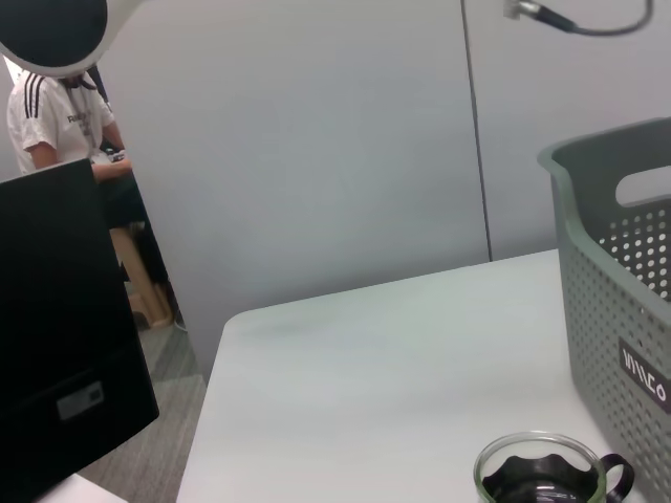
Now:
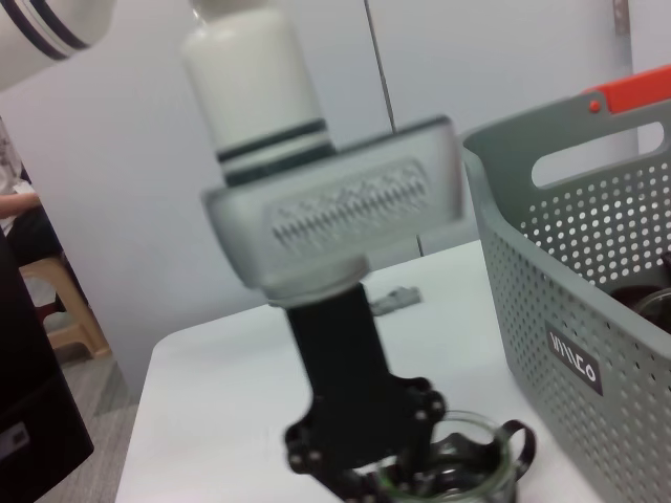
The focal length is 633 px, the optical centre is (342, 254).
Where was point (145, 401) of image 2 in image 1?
[215, 373]
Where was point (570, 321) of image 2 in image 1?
[646, 340]
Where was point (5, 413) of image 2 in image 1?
[86, 370]
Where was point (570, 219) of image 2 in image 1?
[650, 239]
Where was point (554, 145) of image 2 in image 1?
[641, 164]
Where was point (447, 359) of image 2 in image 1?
[509, 365]
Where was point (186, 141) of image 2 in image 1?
[273, 131]
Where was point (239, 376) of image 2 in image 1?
[304, 359]
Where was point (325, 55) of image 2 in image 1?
[415, 57]
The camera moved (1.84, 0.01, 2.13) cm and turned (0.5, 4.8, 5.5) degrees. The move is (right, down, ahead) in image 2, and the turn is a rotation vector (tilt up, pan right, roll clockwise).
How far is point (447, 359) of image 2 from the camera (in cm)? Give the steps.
Same point in image 1: (509, 365)
Lens distortion: small
Corrected for the turn = (509, 365) rotated by (-0.5, -4.8, -5.5) degrees = (464, 355)
Disparity in x = 464 - 447 = 17 px
Pixels from centre = 464 - 342 = 122 px
Depth = (focal length × move right - pixels from centre × move ahead) / disparity = (633 × 1.84 - 122 × 2.13) / 17 = (1164.72 - 259.86) / 17 = 904.86 / 17 = 53.2 cm
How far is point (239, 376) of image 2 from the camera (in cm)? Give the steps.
Same point in image 1: (304, 359)
Lens distortion: small
Corrected for the turn = (304, 359) rotated by (-0.5, -4.8, -5.5) degrees = (261, 371)
Disparity in x = 261 - 239 = 22 px
Pixels from centre = 261 - 342 = -81 px
Depth = (focal length × move right - pixels from centre × move ahead) / disparity = (633 × 1.84 - (-81) × 2.13) / 22 = (1164.72 - (-172.53)) / 22 = 1337.25 / 22 = 60.8 cm
